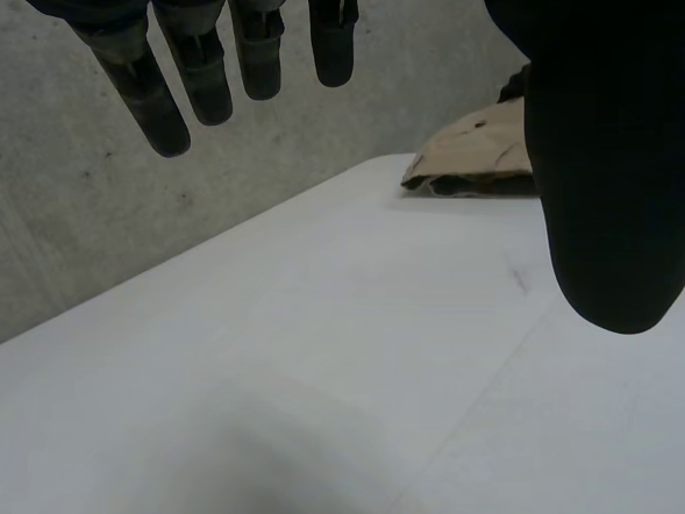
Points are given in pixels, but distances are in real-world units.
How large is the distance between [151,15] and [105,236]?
31.2 centimetres

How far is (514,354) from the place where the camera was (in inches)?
11.59

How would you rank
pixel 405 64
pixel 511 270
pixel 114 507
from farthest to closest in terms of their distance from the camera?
pixel 405 64 → pixel 511 270 → pixel 114 507

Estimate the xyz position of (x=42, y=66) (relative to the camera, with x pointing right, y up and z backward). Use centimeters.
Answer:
(-36.4, 23.1, -55.3)

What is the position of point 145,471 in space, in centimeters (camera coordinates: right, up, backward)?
(-12.3, -13.4, -28.5)

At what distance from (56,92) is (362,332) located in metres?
0.50

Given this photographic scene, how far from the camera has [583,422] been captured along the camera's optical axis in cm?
23.3

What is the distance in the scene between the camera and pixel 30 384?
0.43 meters

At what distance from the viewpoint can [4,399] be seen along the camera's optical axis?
0.42 m

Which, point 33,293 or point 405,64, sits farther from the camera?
point 405,64

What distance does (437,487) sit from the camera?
22.1cm

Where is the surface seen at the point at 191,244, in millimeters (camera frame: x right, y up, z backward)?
(-236, 19, -714)

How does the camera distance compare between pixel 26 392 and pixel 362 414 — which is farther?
pixel 26 392

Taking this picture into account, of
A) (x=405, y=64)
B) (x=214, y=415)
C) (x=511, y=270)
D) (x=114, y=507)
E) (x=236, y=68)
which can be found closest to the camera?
(x=114, y=507)

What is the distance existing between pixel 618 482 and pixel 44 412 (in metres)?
0.41

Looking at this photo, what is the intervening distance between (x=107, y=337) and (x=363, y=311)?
28.2cm

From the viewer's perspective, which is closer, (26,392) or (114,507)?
(114,507)

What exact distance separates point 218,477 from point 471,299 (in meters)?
0.22

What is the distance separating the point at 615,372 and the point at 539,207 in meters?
0.27

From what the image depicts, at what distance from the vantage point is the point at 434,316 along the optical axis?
35.7 centimetres

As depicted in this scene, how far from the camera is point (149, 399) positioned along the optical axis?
35.5 cm

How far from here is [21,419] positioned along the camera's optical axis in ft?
1.25

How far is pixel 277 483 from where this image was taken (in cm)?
25.0
